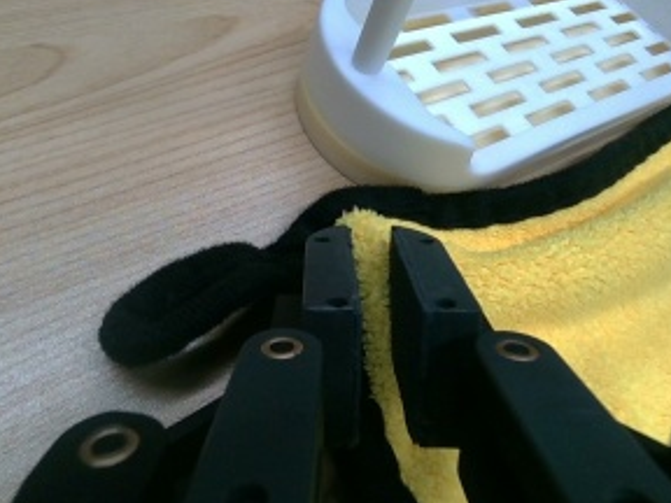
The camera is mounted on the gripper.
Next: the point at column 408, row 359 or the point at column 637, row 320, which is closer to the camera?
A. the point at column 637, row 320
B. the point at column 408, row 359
B.
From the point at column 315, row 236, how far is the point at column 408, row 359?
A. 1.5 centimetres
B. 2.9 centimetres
B.
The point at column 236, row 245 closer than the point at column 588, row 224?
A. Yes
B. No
A.
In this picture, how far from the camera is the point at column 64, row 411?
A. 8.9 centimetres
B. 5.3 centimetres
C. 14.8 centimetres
A.
